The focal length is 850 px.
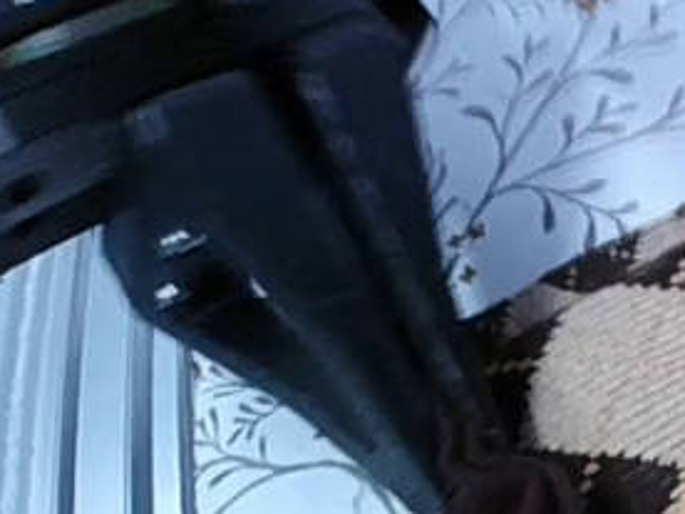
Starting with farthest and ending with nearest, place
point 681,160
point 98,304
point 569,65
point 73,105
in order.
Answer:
point 98,304, point 569,65, point 681,160, point 73,105

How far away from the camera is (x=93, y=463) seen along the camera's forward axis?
21.8 centimetres

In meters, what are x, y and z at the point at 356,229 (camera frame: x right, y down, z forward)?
(0.002, -0.004, 0.138)

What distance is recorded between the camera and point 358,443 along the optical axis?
14.4 cm

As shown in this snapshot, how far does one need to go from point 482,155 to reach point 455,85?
3.0cm

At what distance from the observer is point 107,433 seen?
8.71 inches

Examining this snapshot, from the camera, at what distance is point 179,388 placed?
21.5 cm

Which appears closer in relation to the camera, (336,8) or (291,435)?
(336,8)

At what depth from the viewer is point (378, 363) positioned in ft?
0.432

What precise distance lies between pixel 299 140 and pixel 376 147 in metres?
0.014

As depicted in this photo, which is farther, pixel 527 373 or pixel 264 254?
pixel 527 373

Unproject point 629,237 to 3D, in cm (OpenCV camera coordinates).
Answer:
(5.6, -0.5, 16.0)

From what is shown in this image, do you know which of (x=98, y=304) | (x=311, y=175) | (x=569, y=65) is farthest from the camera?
(x=98, y=304)

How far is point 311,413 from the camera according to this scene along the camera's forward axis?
0.152m

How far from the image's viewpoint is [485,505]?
12.9 cm

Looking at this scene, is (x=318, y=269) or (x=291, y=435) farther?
(x=291, y=435)

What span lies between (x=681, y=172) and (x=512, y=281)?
0.043m

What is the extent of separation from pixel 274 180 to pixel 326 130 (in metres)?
0.014

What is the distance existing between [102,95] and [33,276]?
0.180 meters

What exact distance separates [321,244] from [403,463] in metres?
0.038

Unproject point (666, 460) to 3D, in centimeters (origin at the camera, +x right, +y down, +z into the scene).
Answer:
(5.1, 3.2, 12.4)

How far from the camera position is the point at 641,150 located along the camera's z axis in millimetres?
177

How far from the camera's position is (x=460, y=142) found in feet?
0.687
